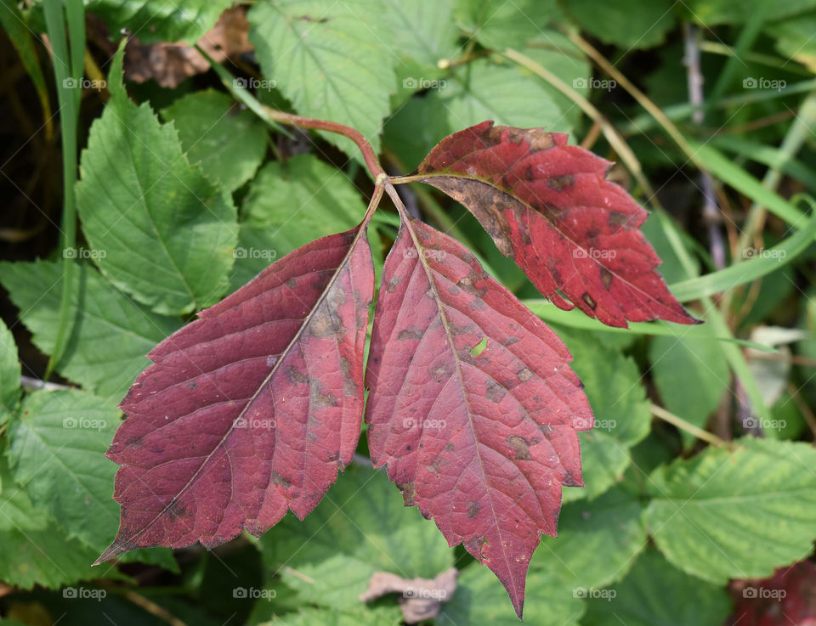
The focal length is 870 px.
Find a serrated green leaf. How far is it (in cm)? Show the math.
Location: (153, 209)
Edge pixels: (112, 64), (196, 308)
Span in pixels = √((196 - 112)² + (308 - 64)²) = 258 px
Real span ≈ 6.6 cm
Distance from the camera = focal length × real span / span in pixels = 870 × 6.6 / 258 = 22.3 cm
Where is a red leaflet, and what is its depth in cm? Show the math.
Location: (471, 405)
Edge pixels: (413, 222), (518, 612)
Span in pixels = √((518 - 413)² + (612 - 222)²) = 404 px
Real span ≈ 8.8 cm
Distance from the camera = focal length × real span / span in pixels = 870 × 8.8 / 404 = 19.0 cm
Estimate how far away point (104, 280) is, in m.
0.23
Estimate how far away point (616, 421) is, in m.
0.26
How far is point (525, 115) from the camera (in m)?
0.26
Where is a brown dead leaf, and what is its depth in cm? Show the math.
Location: (188, 56)
Edge pixels: (125, 75), (247, 31)
Span in pixels = √((247 - 125)² + (75 - 31)²) = 130 px
Real span ≈ 3.9 cm
Distance from the camera = focal length × real span / span in pixels = 870 × 3.9 / 130 = 26.1 cm
